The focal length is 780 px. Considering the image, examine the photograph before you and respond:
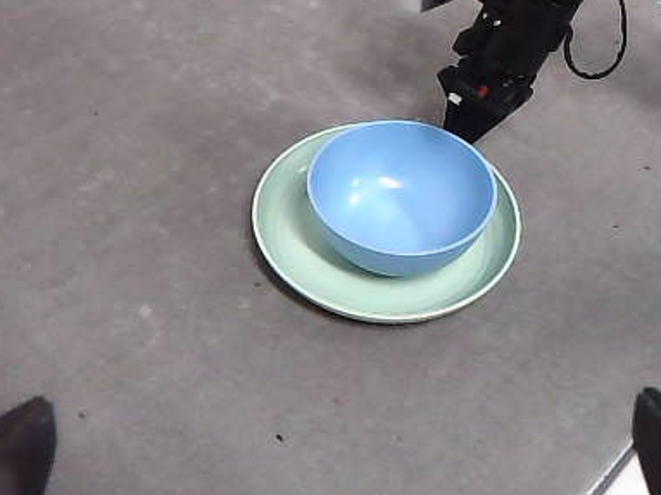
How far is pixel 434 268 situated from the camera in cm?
54.8

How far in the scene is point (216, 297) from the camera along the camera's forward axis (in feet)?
1.823

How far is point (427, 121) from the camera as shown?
2.269ft

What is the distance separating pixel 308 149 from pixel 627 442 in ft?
1.070

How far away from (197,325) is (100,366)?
0.067 m

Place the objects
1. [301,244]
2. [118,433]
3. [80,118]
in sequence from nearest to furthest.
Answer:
1. [118,433]
2. [301,244]
3. [80,118]

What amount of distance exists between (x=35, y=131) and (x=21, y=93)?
55 mm

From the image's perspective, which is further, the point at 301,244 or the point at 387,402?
the point at 301,244

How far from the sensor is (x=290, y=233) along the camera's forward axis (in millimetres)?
585

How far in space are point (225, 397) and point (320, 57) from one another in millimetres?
376

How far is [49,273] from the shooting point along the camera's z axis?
56.8 cm

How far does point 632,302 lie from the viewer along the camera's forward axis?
0.563 meters

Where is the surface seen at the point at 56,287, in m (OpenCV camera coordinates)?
(-0.193, 0.028, 0.560)

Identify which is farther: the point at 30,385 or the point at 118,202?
the point at 118,202

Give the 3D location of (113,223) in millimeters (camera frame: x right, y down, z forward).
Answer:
(-166, -19, 601)

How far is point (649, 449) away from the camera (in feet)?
0.378

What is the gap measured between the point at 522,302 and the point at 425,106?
22.9cm

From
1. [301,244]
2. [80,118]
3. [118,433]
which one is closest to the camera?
[118,433]

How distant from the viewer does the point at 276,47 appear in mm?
759

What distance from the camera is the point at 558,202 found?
627 mm

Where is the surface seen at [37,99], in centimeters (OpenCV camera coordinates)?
(-25.9, -13.1, 69.7)

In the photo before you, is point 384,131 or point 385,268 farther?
point 384,131

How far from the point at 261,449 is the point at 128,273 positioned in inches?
6.73
